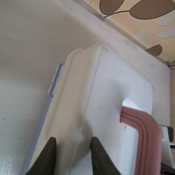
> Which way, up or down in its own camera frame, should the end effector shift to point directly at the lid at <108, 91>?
up
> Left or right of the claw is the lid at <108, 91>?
right
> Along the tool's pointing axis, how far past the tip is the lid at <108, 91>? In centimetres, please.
about 2.5cm
